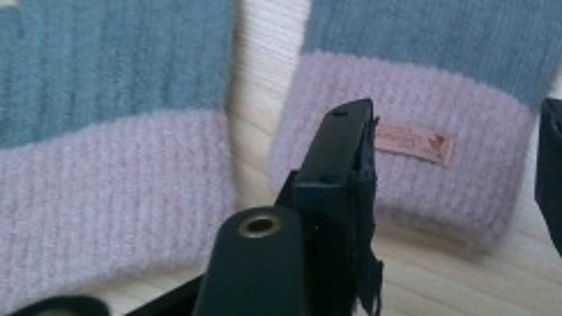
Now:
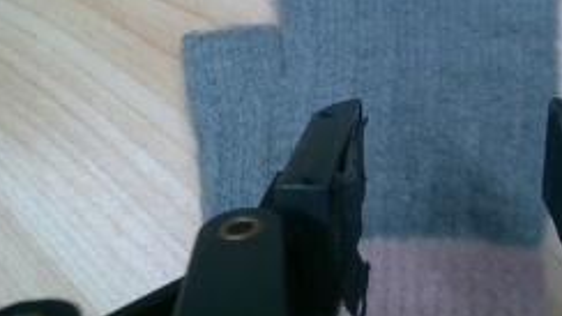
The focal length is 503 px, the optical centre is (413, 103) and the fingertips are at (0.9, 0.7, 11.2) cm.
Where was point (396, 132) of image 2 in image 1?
[104, 54]
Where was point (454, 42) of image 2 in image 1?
out of view
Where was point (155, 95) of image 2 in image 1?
out of view
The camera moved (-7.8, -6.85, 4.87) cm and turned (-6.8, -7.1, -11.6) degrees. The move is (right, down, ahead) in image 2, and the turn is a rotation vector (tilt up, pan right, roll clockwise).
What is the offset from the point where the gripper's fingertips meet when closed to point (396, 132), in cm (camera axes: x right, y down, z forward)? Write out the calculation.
Same point in image 1: (104, 54)
Lens distortion: small
Without the rotation = (104, 54) rotated by (6.8, 7.1, 11.6) degrees = (198, -55)
Disparity in x = 198 - 396 = -198 px
Pixels from centre = 198 - 413 = -215 px
Depth = (focal length * move right - pixels from centre * move ahead) / disparity = (503 * (-7.8) - (-215) * 4.87) / (-198) = (-3923.4 - (-1047.05)) / (-198) = -2876.35 / (-198) = 14.5 cm
Right of the camera = (x - centre x) * depth / focal length = (396 - 413) * 14.5 / 503 = -0.5 cm
Down from the camera = (y - centre y) * depth / focal length = (132 - 103) * 14.5 / 503 = 0.8 cm
Offset = (right, down, depth) - fingertips = (-0.5, 0.8, 14.5) - (0.9, 0.7, 11.2) = (-1.4, 0.1, 3.3) cm
If I closed now, would that point be between the fingertips? no
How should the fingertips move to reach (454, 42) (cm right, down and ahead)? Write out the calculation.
Same point in image 1: out of view, so can't triangulate
Depth by eye ≈ 15.4 cm
Right of the camera = (x - centre x) * depth / focal length = (454 - 413) * 15.4 / 503 = 1.3 cm
Down from the camera = (y - centre y) * depth / focal length = (42 - 103) * 15.4 / 503 = -1.9 cm
Offset = (right, down, depth) - fingertips = (1.3, -1.9, 15.4) - (0.9, 0.7, 11.2) = (0.4, -2.6, 4.2) cm
If I closed now, would that point be between the fingertips? no
